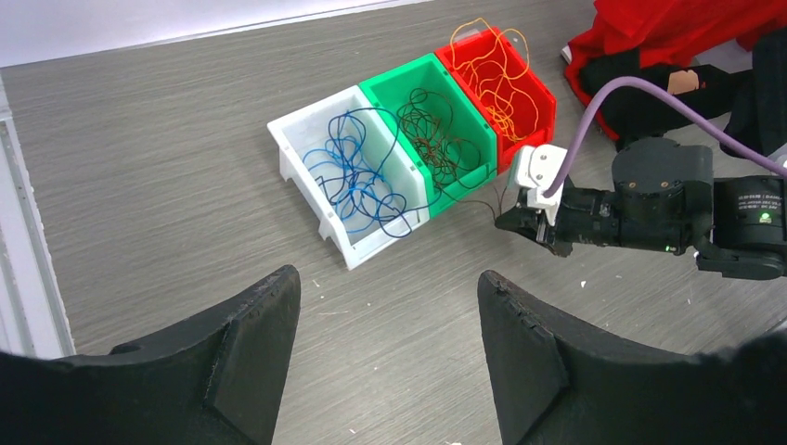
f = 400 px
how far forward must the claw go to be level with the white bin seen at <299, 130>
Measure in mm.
Close to 300mm.
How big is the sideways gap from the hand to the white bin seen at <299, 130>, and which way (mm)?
106mm left to line up with the white bin seen at <299, 130>.
